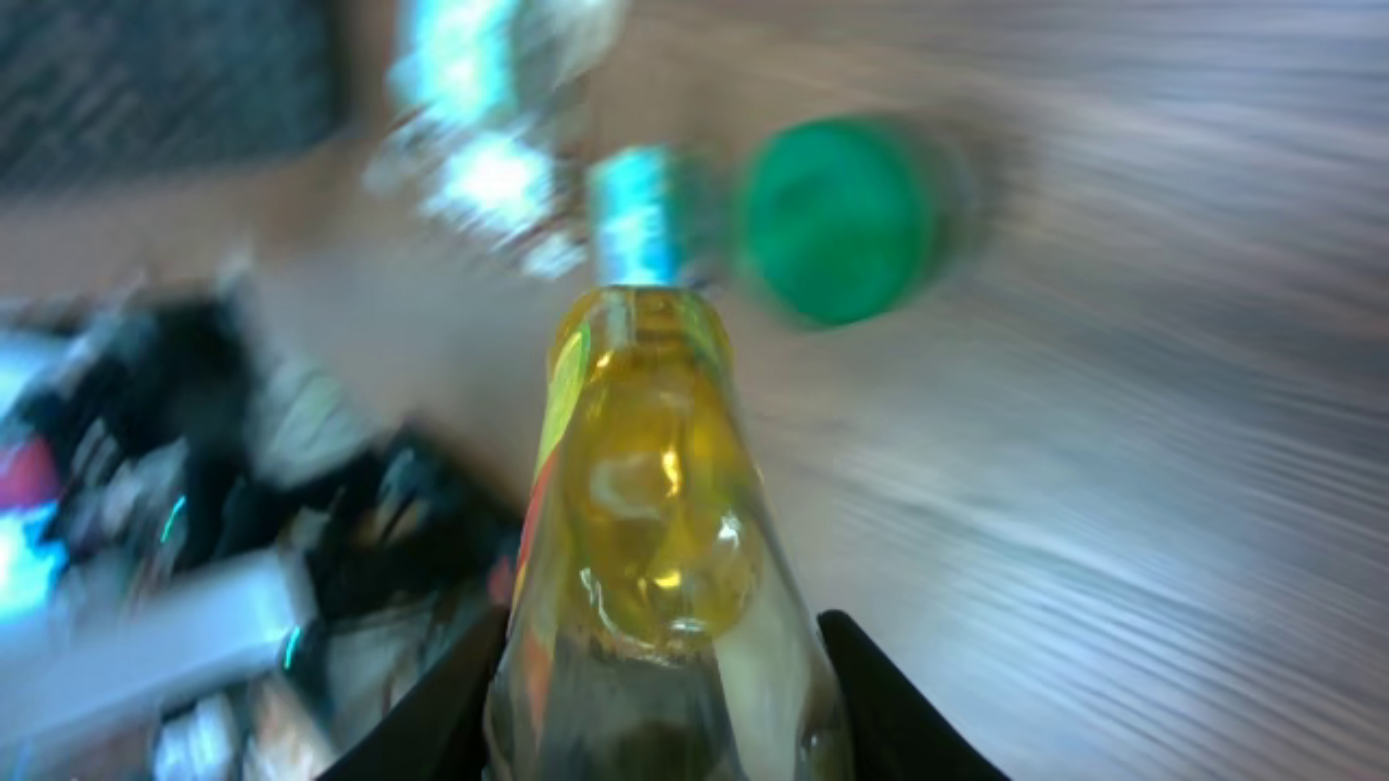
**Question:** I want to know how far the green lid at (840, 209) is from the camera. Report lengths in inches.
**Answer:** It's 8.3 inches away.

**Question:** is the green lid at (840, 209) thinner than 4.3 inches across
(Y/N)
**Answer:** Y

